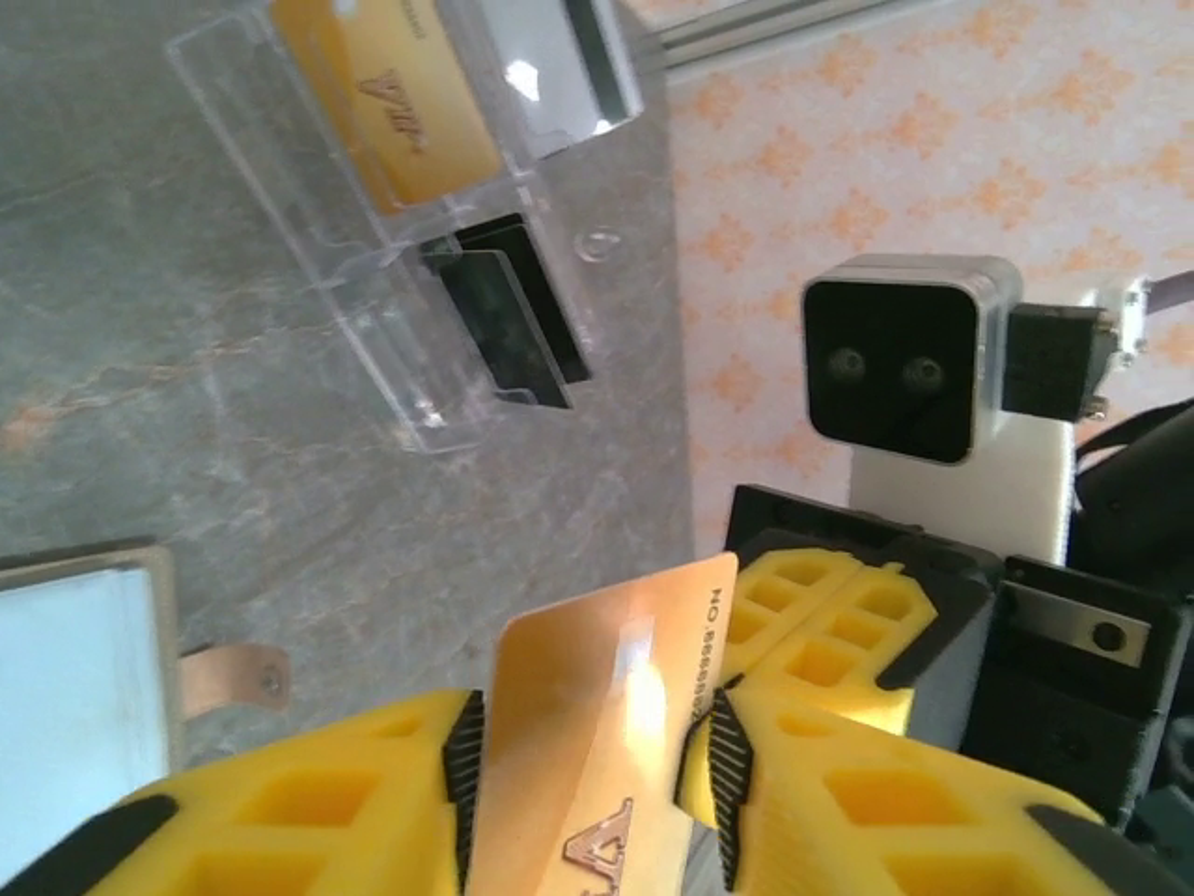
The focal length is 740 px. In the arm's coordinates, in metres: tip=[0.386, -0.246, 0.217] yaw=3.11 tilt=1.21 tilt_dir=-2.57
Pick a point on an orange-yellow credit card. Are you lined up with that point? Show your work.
Orange-yellow credit card: at (379, 64)
Where the gripper would land if lowered vertically: (578, 719)
Offset right in the image ≈ 0.111 m (measured parallel to the ground, though from here the point appears left of the landing spot)
Offset up in the image ≈ 0.201 m
Image right, in the arm's axes = (cos(yaw), sin(yaw)) = (cos(3.11), sin(3.11)) = (-1.000, 0.032)
Image up, in the arm's axes = (-sin(yaw), cos(yaw)) = (-0.032, -1.000)
Move = offset right * image right + offset up * image up = 0.111 * (-1.000, 0.032) + 0.201 * (-0.032, -1.000) = (-0.117, -0.197) m
New position = tip + move = (0.386, -0.246) + (-0.117, -0.197) = (0.269, -0.443) m
Distance to move = sqrt((-0.117)^2 + (-0.197)^2) = 0.229 m
Lined up (within 0.02 m)? 0.229 >= 0.02, so no
